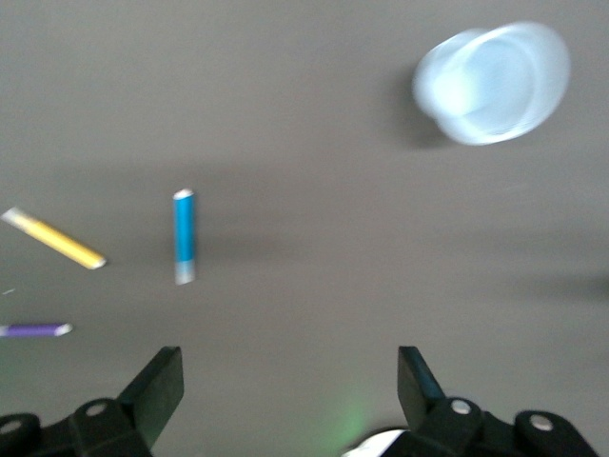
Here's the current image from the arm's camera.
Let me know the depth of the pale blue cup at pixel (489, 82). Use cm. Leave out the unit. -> 36.7
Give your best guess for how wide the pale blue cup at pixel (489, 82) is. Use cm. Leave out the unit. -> 15.8
